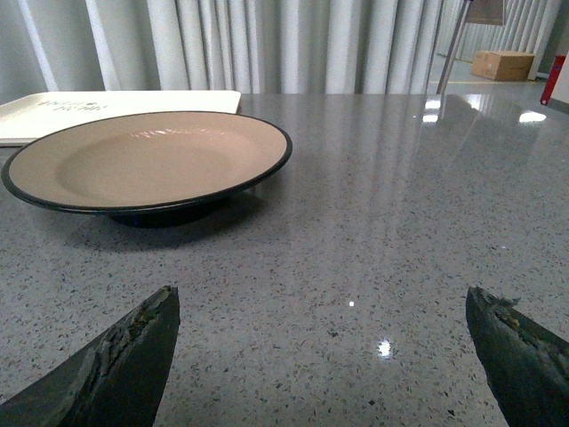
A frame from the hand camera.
(1) What is the Euclidean distance from the gripper fingertips to the plate at x=153, y=162 in m? No need to be exact. Just the number.
Solution: 0.29
